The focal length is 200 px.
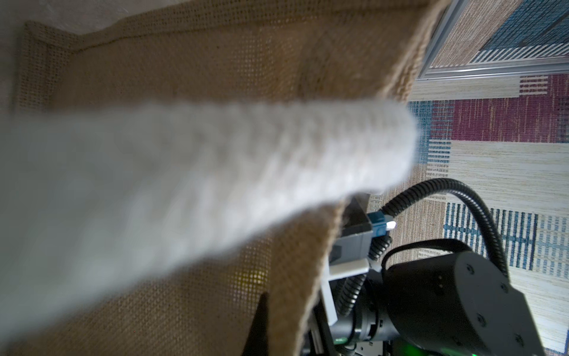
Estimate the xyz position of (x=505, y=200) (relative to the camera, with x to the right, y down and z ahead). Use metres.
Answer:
(0.719, 0.076, 0.629)

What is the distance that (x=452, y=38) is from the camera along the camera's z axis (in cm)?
53.8

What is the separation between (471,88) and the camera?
671 mm

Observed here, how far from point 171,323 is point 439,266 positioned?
183 mm

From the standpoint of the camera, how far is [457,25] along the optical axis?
0.495 m

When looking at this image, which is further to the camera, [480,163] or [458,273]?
[480,163]

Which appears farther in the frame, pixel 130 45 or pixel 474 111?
pixel 474 111

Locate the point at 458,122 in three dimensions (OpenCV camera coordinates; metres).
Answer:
(0.621, -0.170, 0.686)

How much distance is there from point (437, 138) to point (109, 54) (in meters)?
0.897

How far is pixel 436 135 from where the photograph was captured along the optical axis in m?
0.714

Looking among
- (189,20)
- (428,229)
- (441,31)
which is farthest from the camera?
(428,229)

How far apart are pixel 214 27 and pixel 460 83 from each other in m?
0.902

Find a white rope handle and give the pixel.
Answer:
[184,184]

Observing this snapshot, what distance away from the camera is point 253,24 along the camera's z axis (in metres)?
0.105

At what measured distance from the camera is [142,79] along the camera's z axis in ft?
0.441

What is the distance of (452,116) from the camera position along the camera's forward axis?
2.273 feet

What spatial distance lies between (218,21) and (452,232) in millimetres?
899

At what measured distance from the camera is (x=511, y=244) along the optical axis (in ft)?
2.033
